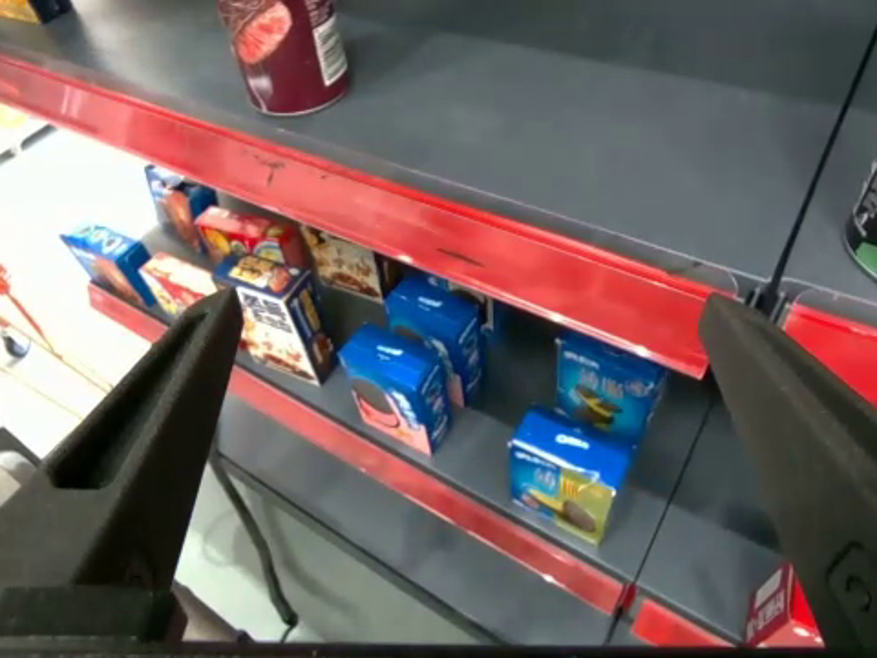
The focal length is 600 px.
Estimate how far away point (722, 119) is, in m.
0.32
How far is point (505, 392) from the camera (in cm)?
70.2
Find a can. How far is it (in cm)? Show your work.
Location: (285, 44)
Opposite edges: (238, 63), (341, 39)
Apparent span = √((341 − 238)² + (63 − 39)²) = 106 px
True span ≈ 6.2 cm
Distance = focal length × true span ÷ apparent span = 600 × 6.2 ÷ 106 = 35.1 cm
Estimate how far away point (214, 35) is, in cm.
44.6
